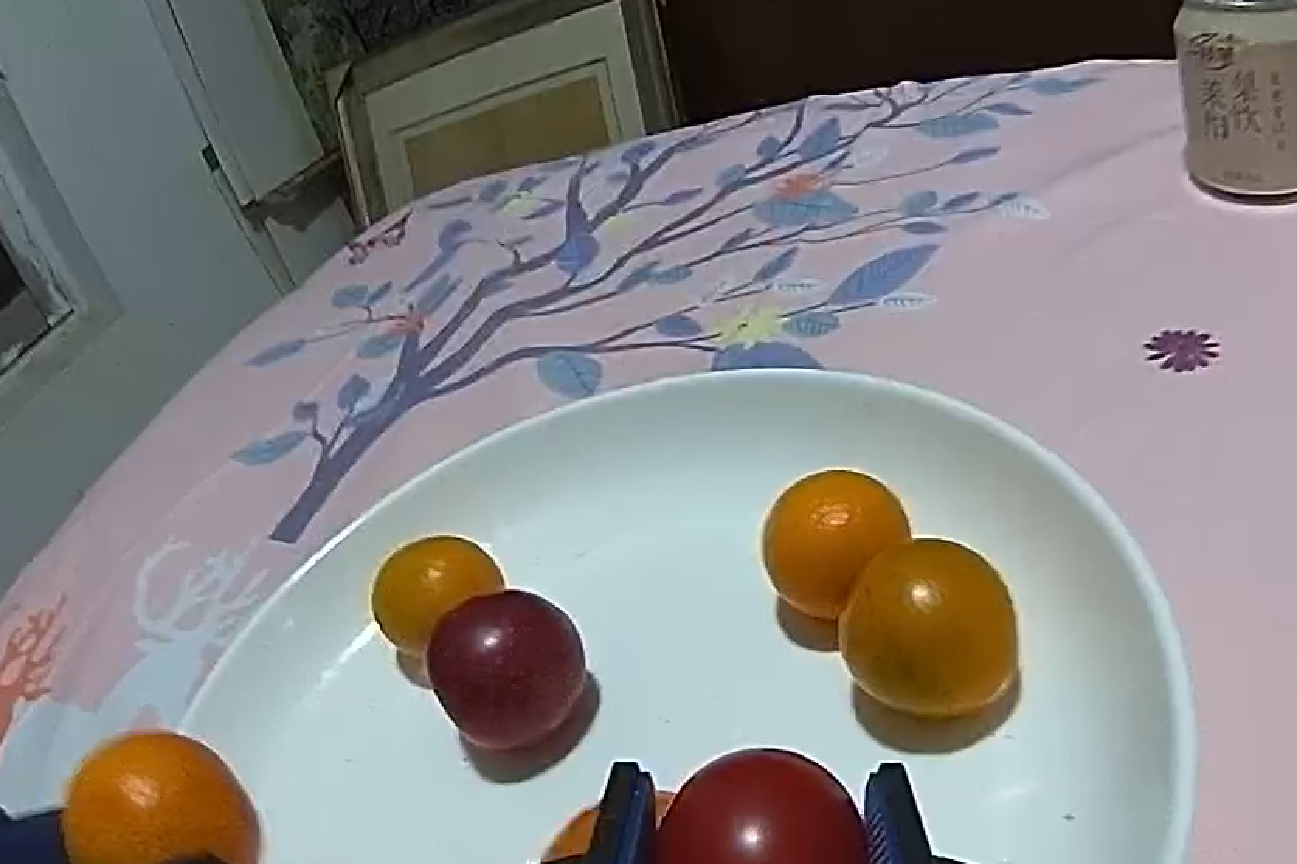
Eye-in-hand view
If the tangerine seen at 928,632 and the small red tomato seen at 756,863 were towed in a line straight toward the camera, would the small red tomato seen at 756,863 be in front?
yes
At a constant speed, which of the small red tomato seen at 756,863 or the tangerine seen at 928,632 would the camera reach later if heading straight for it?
the tangerine
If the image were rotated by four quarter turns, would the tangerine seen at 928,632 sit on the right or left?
right
